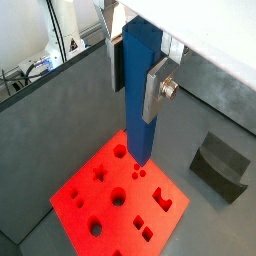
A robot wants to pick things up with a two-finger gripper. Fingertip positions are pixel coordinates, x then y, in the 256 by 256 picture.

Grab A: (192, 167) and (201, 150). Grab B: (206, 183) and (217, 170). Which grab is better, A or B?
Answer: B

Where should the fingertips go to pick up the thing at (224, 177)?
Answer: [[222, 197], [224, 172]]

